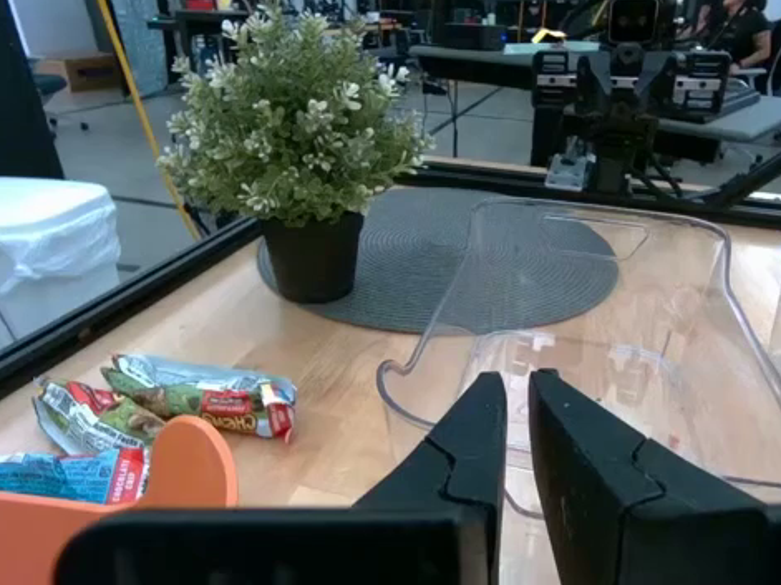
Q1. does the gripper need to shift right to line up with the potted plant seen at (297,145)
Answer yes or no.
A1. No

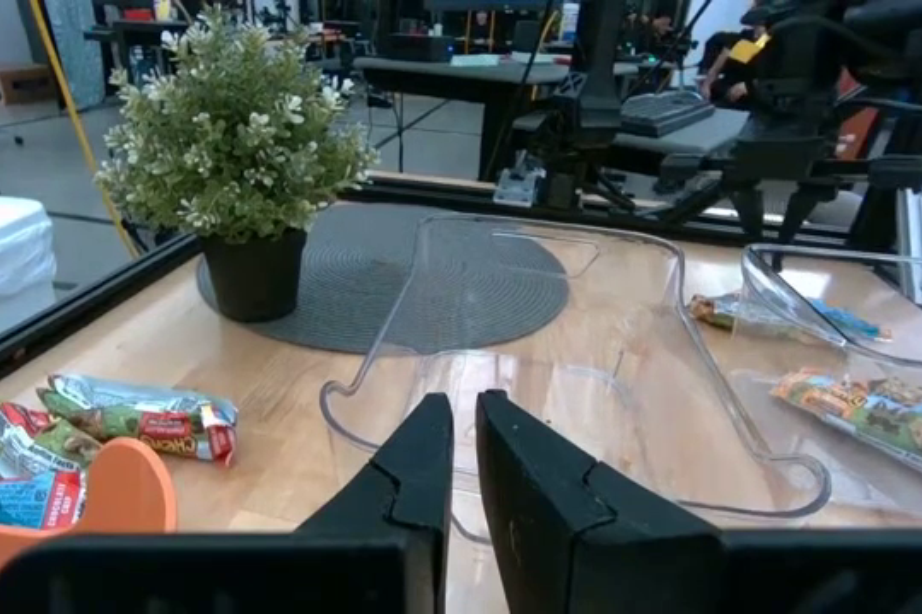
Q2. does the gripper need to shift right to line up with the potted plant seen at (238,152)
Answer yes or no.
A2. No

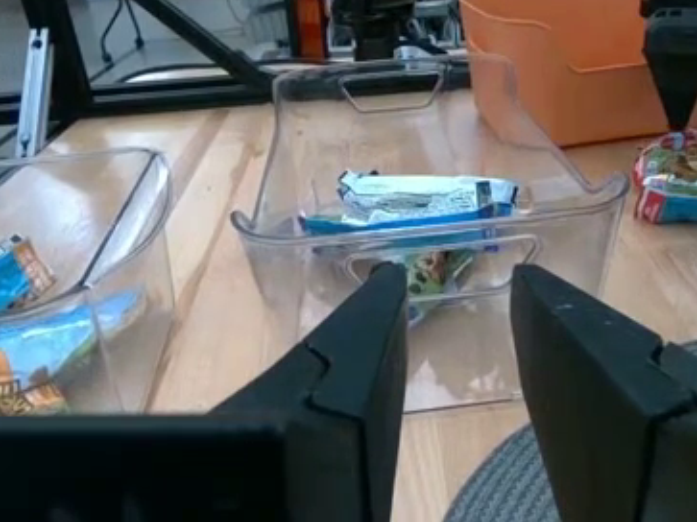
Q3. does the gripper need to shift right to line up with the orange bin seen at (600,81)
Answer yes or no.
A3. Yes

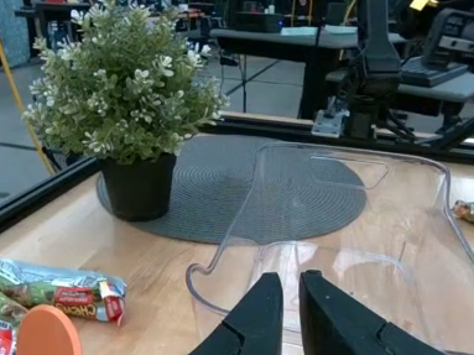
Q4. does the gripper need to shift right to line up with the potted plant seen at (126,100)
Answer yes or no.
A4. No

